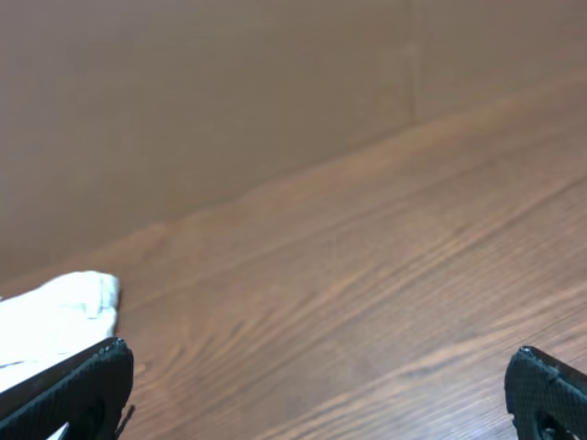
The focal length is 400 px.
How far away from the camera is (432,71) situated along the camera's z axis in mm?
603

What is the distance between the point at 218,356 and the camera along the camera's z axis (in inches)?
15.27

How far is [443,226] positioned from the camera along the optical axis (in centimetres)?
44.6

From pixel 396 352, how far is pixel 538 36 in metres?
0.60

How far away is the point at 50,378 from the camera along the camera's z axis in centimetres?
7.4

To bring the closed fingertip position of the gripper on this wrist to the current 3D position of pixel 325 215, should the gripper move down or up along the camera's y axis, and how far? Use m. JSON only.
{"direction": "up", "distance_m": 0.040}

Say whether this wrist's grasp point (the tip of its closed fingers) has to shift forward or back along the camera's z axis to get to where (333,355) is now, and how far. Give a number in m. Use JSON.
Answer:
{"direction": "forward", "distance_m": 0.260}

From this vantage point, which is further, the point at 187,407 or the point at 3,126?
the point at 3,126

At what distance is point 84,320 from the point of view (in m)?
0.44

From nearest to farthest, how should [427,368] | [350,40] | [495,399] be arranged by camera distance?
[495,399], [427,368], [350,40]

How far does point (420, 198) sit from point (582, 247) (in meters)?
0.19

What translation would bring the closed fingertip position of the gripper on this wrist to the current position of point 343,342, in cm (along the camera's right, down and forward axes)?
(4.0, 7.9, 26.7)

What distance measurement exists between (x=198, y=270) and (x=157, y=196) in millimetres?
154

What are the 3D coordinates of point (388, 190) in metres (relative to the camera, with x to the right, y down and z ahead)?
(0.129, -0.040, 0.529)

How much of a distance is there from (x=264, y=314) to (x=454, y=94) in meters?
0.48

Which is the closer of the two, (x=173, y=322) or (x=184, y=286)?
(x=173, y=322)

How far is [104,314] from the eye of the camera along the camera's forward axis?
44.9 cm

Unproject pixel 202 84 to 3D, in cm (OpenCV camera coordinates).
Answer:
(-11.6, -17.3, 51.9)

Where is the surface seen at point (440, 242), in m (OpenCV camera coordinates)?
(0.164, 0.025, 0.428)

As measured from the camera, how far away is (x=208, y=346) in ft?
1.31

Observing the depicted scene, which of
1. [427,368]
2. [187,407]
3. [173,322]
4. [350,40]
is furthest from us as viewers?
[350,40]

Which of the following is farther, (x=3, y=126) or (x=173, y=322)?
(x=3, y=126)

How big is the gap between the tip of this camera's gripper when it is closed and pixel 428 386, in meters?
0.26

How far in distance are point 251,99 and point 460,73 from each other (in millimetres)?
342

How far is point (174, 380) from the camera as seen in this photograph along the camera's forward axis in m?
0.38

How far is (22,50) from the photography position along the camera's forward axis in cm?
44.6

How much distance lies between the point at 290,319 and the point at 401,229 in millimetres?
170
